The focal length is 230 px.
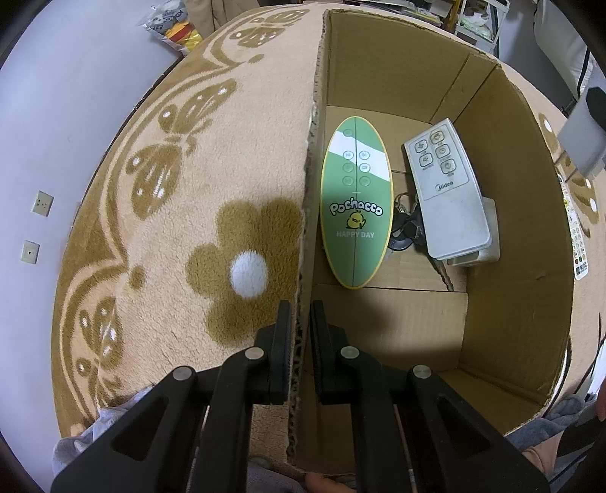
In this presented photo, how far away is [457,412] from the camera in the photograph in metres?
0.044

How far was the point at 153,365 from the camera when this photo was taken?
0.534 feet

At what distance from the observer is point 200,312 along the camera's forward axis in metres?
0.172

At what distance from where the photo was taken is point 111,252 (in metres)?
0.204

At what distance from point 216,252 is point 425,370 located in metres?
0.167

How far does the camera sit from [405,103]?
0.171 meters

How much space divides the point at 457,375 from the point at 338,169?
195 mm

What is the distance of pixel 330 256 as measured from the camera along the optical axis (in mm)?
159

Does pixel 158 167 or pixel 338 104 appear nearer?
pixel 338 104

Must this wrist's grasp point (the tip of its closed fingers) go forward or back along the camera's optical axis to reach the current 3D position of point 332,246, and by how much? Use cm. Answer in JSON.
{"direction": "forward", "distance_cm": 2.9}

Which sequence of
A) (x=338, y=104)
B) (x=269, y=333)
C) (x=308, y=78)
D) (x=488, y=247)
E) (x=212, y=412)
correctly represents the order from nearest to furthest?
(x=212, y=412) < (x=269, y=333) < (x=488, y=247) < (x=338, y=104) < (x=308, y=78)

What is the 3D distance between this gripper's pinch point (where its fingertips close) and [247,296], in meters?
0.058

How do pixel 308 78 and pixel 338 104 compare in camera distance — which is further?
pixel 308 78

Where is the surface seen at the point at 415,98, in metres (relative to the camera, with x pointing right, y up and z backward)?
(0.104, 0.135, -0.161)

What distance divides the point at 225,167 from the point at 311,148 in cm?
15.2

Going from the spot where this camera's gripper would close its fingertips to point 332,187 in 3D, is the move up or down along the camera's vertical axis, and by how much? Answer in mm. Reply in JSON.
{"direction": "up", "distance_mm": 79}

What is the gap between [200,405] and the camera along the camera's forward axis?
0.060m

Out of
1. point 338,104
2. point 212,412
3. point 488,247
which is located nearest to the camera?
point 212,412

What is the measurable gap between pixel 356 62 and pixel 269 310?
8.09 inches

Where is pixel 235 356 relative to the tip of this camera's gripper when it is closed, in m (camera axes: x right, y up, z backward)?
(-0.022, -0.003, 0.057)

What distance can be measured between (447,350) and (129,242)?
1.051 feet

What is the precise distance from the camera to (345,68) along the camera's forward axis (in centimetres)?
14.6

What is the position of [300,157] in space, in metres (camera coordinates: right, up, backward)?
(0.000, 0.079, -0.193)

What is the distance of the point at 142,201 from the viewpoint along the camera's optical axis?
21.0cm

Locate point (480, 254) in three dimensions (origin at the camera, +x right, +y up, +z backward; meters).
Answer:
(0.122, -0.004, -0.123)

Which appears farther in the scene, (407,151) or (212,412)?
(407,151)

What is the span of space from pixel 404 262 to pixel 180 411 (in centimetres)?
16.8
